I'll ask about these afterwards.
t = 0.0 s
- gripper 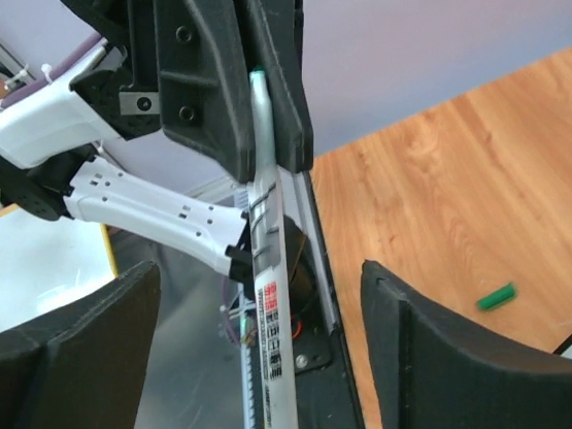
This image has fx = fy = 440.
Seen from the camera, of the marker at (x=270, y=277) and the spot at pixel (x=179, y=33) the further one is the spot at pixel (x=179, y=33).
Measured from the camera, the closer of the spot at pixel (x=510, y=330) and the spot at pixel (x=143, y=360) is the spot at pixel (x=143, y=360).
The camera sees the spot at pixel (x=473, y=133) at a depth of 628 mm.
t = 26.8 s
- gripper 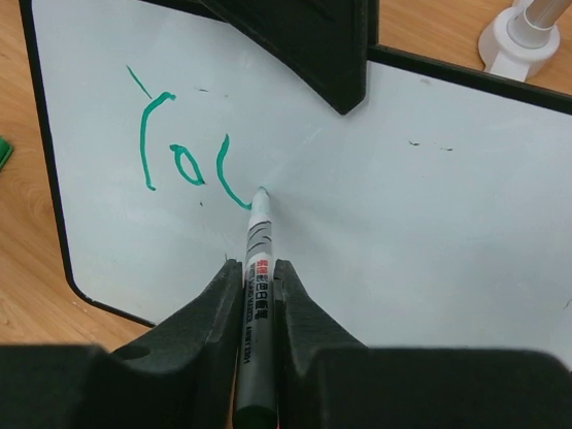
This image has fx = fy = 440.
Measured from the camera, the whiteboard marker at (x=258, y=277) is 138 mm away.
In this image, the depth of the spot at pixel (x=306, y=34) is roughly 149 mm.
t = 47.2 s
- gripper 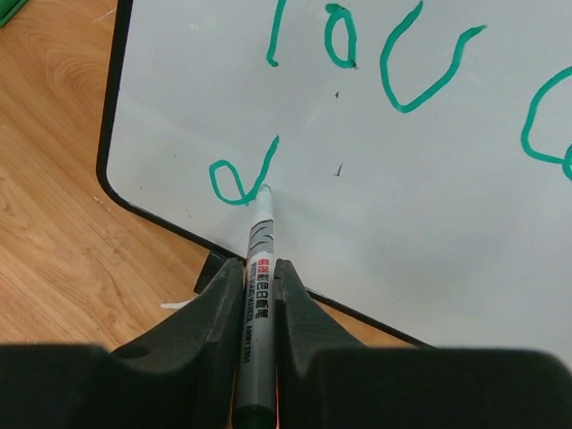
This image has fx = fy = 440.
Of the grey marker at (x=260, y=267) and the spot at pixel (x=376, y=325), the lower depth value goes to the grey marker at (x=260, y=267).
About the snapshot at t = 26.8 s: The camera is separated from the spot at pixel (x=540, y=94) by 154 mm.
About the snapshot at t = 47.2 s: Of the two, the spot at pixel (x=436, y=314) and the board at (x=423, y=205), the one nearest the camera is the board at (x=423, y=205).
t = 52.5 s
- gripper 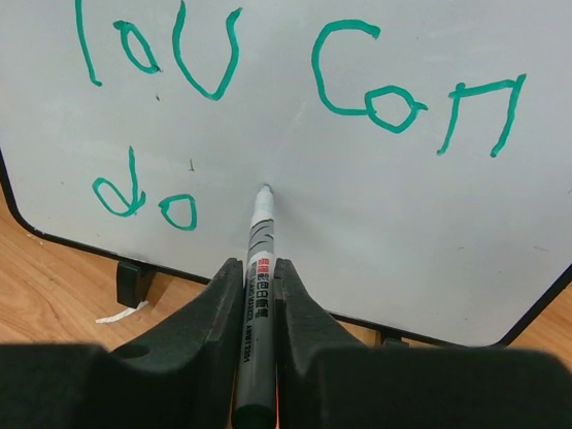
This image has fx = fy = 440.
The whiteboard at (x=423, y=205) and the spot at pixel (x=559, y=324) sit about 170 mm from each other.
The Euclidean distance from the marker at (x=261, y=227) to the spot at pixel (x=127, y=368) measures 132 mm.
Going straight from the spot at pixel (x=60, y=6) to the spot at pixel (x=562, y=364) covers 201 mm.
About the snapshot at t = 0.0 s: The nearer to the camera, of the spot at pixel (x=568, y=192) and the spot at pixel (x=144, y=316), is the spot at pixel (x=144, y=316).
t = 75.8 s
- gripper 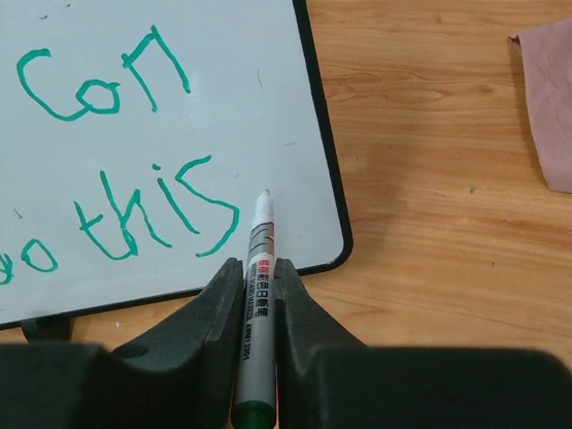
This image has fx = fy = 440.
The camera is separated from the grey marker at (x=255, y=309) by 120 mm.
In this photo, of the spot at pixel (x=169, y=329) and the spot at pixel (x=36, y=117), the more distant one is the spot at pixel (x=36, y=117).
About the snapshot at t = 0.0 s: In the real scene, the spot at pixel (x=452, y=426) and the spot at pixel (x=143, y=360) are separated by 89 mm, point to point.
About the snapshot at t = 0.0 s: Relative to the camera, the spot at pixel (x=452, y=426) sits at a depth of 72 mm.
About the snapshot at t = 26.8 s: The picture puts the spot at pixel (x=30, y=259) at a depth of 331 mm.
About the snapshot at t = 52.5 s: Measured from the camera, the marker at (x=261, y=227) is 173 mm away.
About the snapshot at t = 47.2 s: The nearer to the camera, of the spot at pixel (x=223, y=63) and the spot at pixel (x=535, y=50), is the spot at pixel (x=535, y=50).
